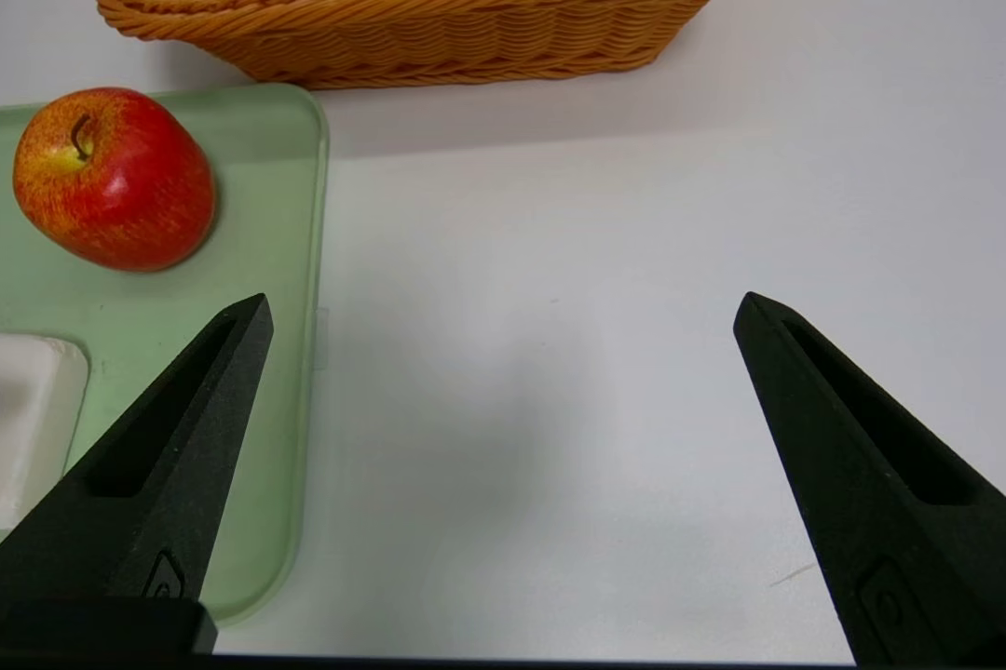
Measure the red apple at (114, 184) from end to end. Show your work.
True size: about 7.4 cm
Edge pixels: (67, 250), (167, 110)
Apparent size = sqrt((167 - 67)^2 + (250 - 110)^2) = 172 px
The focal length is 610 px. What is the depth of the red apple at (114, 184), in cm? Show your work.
Depth = focal length * true size / apparent size = 610 * 7.4 / 172 = 26.2 cm
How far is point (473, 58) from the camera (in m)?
0.298
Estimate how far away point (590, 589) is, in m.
0.238
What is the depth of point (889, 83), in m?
0.295
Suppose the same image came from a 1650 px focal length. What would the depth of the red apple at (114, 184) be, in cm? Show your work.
Depth = focal length * true size / apparent size = 1650 * 7.4 / 172 = 71.0 cm
